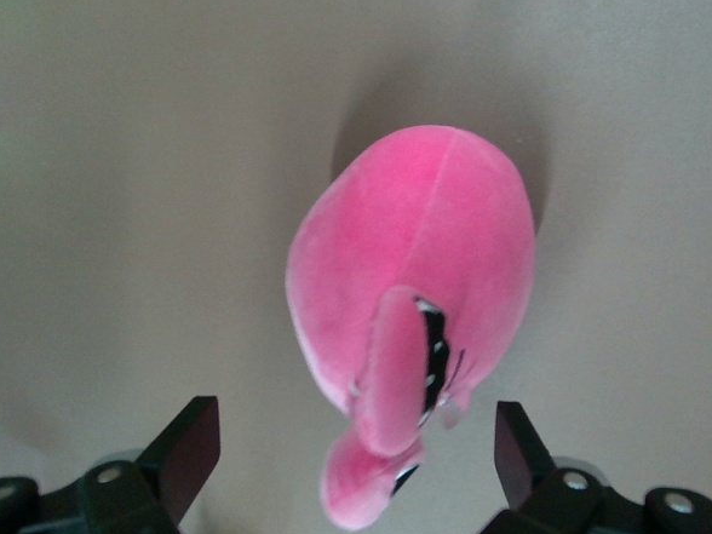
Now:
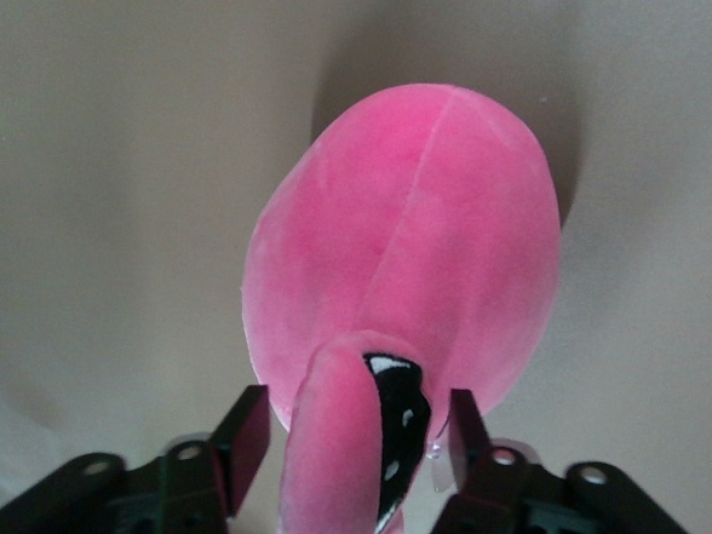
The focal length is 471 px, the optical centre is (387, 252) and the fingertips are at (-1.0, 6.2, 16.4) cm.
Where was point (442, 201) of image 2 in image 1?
[453, 206]
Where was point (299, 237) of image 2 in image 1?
[347, 232]
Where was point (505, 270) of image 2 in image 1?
[498, 258]
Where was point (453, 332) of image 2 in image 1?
[462, 300]
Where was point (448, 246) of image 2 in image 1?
[458, 238]
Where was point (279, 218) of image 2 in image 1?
[328, 219]
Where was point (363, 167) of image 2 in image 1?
[395, 182]
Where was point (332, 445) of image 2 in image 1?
[399, 347]
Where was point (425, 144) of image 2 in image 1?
[439, 167]
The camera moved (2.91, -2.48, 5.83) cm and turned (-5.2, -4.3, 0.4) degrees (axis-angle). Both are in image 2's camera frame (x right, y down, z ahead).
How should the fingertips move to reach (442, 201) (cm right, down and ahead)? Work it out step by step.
Match in image 1: (453, 206)
Lens distortion: small
With the camera's turn undone = (453, 206) rotated by (5.2, 4.3, -0.4) degrees = (490, 161)
Shift in x = 490 - 442 = 48 px
Pixels from centre = 490 - 387 = 103 px
Depth = (focal length × move right - pixels from centre × move ahead) / shift = (471 × 2.91 - 103 × 5.83) / 48 = (1370.61 - 600.49) / 48 = 770.12 / 48 = 16.0 cm
Right of the camera = (x - centre x) × depth / focal length = (442 - 387) × 16.0 / 471 = 1.9 cm
Down from the camera = (y - centre y) × depth / focal length = (201 - 252) × 16.0 / 471 = -1.7 cm
From the fingertips = (right, down, depth) - fingertips = (1.9, -1.7, 16.0) - (-1.0, 6.2, 16.4) = (2.9, -7.9, -0.4) cm
Between the fingers? no
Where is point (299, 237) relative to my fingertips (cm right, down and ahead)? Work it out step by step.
Match in image 1: (347, 232)
Lens distortion: small
With the camera's turn undone = (347, 232) rotated by (5.2, 4.3, -0.4) degrees = (382, 189)
Shift in x = 382 - 299 = 83 px
Pixels from centre = 382 - 387 = -5 px
Depth = (focal length × move right - pixels from centre × move ahead) / shift = (471 × 2.91 - (-5) × 5.83) / 83 = (1370.61 - (-29.15)) / 83 = 1399.76 / 83 = 16.9 cm
Right of the camera = (x - centre x) × depth / focal length = (299 - 387) × 16.9 / 471 = -3.2 cm
Down from the camera = (y - centre y) × depth / focal length = (237 - 252) × 16.9 / 471 = -0.5 cm
From the fingertips = (right, down, depth) - fingertips = (-3.2, -0.5, 16.9) - (-1.0, 6.2, 16.4) = (-2.2, -6.7, 0.5) cm
Between the fingers? no
